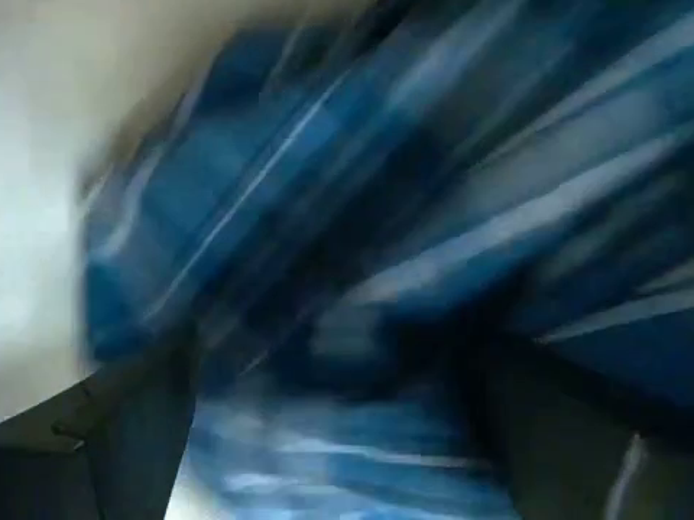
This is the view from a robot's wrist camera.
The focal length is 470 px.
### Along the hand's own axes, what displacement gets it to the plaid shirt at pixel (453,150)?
right by 2.1 centimetres, up by 4.4 centimetres, back by 0.4 centimetres

